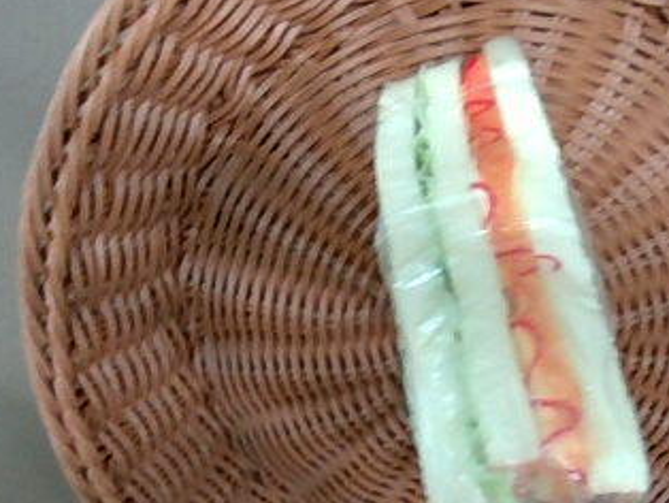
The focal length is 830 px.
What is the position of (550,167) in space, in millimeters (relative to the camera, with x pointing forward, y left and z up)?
(224, -59, 22)

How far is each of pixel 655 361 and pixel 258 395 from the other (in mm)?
142

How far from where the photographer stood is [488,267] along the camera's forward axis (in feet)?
0.680

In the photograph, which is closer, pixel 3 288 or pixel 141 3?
pixel 141 3

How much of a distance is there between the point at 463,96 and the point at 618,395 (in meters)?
0.107

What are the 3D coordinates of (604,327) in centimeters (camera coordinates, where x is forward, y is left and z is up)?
(19.4, -6.5, -1.8)

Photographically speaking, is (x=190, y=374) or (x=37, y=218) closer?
(x=37, y=218)

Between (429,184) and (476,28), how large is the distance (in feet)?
0.216

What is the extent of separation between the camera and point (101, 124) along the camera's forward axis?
256 millimetres

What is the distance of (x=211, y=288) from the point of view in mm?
302

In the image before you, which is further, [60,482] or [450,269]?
[60,482]

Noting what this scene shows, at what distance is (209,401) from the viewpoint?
314 mm

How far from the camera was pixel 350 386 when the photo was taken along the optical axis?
293mm

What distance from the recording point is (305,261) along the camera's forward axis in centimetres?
29.3

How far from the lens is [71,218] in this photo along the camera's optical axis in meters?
0.264

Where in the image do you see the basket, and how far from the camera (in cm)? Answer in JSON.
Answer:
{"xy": [205, 263], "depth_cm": 30.2}

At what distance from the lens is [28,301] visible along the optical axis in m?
0.265

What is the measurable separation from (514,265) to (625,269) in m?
0.085
